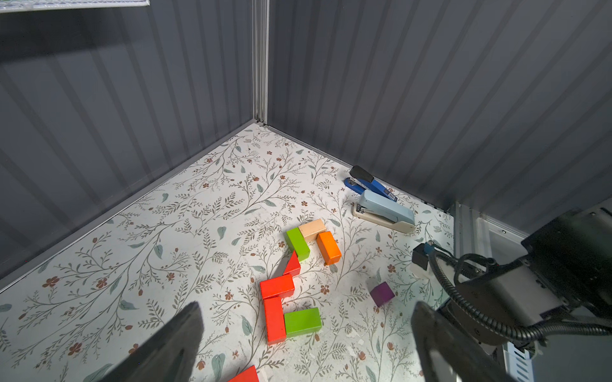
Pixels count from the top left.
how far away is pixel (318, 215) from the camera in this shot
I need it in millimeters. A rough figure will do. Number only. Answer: 543
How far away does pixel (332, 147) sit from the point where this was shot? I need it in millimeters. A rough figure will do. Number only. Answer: 766
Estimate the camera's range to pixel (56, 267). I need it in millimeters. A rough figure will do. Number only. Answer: 374
